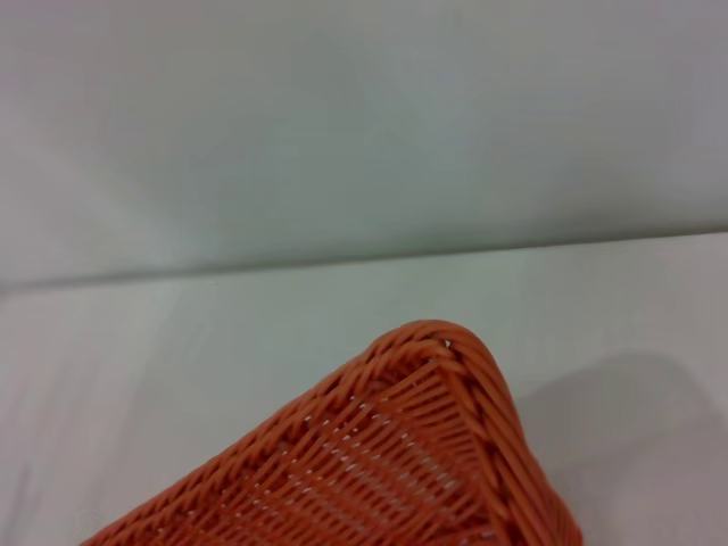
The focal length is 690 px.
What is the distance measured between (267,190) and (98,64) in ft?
0.427

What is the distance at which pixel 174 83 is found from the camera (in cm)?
37.1

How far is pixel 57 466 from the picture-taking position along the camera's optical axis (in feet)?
1.773

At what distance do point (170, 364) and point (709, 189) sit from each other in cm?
39.5

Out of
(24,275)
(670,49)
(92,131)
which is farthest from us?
(24,275)

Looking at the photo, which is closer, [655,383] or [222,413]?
[655,383]

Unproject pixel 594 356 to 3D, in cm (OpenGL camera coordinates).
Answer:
(12.0, -4.4, -37.4)

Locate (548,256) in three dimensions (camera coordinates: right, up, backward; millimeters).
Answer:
(109, 11, -425)

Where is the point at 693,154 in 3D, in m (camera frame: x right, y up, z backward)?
(0.166, 0.062, -0.359)

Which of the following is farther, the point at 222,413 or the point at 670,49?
the point at 222,413

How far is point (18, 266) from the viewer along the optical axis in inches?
25.54

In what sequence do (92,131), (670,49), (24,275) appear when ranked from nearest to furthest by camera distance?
(670,49)
(92,131)
(24,275)

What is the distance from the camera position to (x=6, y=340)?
0.680 m

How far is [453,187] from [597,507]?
196 millimetres

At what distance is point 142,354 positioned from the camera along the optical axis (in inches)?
22.19

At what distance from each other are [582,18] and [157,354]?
40.7 cm

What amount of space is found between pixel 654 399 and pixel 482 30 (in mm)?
198

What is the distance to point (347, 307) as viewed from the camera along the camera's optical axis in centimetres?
47.9

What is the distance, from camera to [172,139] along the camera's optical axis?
16.52 inches

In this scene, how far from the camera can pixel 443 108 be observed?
1.172 feet

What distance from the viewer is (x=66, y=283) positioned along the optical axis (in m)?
0.674

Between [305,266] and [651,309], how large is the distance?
0.259 meters
